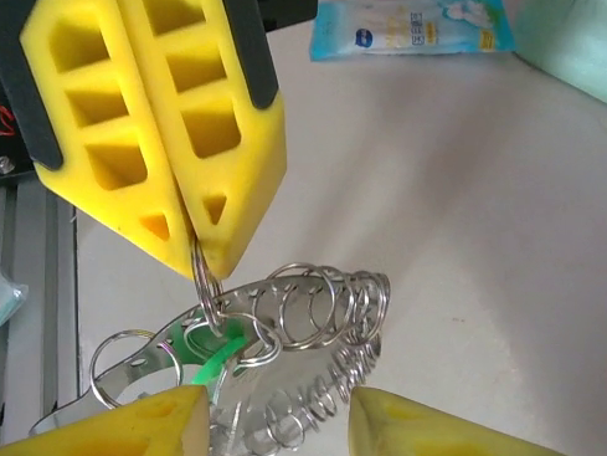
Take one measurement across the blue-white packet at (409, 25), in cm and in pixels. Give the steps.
Physical size ≈ 17.2 cm
Endpoints: (314, 30), (506, 21)
Size in the image = √((506 - 314)² + (30 - 21)²) = 192 px
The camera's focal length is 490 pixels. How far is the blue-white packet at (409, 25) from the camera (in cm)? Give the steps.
Depth = focal length · physical size / size in the image = 490 · 17.2 / 192 = 43.9 cm
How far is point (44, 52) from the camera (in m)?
0.092
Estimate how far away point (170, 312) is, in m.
0.303
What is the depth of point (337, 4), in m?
0.470
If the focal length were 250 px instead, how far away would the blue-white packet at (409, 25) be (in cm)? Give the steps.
Depth = focal length · physical size / size in the image = 250 · 17.2 / 192 = 22.4 cm
